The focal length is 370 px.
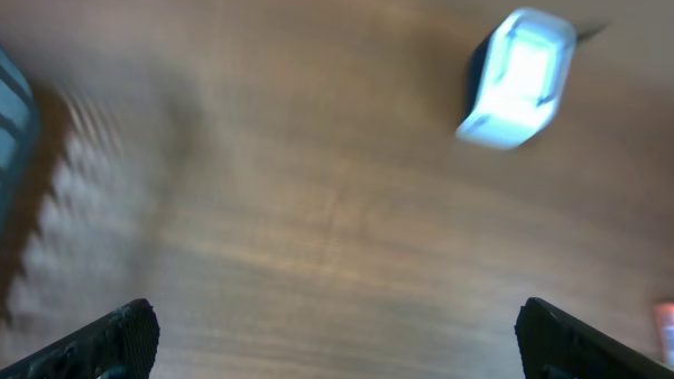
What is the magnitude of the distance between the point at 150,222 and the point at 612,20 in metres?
0.597

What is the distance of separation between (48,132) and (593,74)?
68.6cm

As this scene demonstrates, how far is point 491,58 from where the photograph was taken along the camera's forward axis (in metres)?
0.395

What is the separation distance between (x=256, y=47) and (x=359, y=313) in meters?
0.316

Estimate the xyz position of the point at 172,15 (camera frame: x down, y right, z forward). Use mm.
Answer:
(-195, -184, 406)

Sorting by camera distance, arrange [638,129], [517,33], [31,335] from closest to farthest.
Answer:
[31,335]
[517,33]
[638,129]

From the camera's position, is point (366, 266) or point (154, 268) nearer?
point (154, 268)

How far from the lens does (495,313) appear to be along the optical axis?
1.331ft

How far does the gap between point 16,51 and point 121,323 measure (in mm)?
424

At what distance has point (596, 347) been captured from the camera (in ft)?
0.222

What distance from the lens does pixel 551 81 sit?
1.336ft

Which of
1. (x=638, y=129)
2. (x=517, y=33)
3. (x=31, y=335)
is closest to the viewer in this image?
(x=31, y=335)

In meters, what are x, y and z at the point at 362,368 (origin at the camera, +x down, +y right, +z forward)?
(0.179, 0.026, 0.362)

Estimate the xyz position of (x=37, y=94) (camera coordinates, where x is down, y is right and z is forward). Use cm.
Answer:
(-9.3, -29.4, 35.6)

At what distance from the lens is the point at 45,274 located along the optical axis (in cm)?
32.2

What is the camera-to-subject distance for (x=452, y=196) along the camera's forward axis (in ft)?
1.405

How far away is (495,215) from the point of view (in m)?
0.435

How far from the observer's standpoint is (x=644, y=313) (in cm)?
44.9

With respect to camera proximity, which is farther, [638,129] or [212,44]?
[638,129]

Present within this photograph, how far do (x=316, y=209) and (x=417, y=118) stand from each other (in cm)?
17.0

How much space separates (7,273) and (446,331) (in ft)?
1.378

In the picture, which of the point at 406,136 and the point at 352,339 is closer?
the point at 352,339

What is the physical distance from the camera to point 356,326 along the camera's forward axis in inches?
14.56
